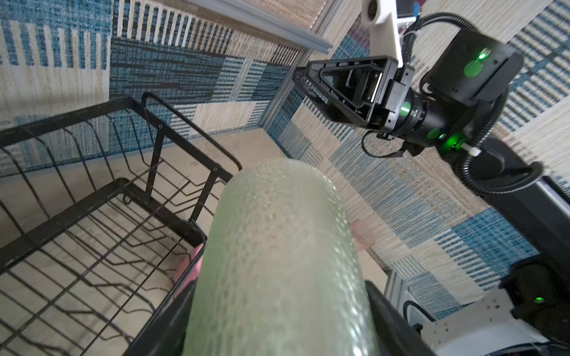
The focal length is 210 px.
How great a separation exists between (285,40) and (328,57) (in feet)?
0.53

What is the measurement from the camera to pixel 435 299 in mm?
753

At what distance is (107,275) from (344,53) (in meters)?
0.79

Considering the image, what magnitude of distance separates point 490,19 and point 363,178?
0.48 meters

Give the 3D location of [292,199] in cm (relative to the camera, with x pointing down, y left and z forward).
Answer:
(0.8, -0.3, 8.7)

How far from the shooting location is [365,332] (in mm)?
66

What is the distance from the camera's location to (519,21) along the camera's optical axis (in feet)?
1.53

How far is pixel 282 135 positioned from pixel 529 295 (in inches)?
30.29

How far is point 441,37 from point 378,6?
46.2 cm

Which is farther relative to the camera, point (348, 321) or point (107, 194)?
point (107, 194)

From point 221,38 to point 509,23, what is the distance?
2.122ft

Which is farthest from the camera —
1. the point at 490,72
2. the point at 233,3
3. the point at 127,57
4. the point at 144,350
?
the point at 127,57

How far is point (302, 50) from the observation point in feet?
2.40

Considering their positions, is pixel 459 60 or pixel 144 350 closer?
pixel 144 350

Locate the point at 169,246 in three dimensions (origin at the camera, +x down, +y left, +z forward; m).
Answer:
(0.129, 0.237, 0.437)

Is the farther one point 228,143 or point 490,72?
point 228,143

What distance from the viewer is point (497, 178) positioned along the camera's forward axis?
258mm

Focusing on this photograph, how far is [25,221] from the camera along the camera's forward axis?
342 millimetres

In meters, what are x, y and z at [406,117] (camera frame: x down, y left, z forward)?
(-0.068, -0.145, 0.256)

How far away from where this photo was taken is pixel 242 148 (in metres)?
0.75

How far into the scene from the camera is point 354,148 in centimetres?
75.5

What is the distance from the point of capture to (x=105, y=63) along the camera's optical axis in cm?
36.5

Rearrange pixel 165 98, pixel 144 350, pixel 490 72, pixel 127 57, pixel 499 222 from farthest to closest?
pixel 499 222 → pixel 165 98 → pixel 127 57 → pixel 490 72 → pixel 144 350
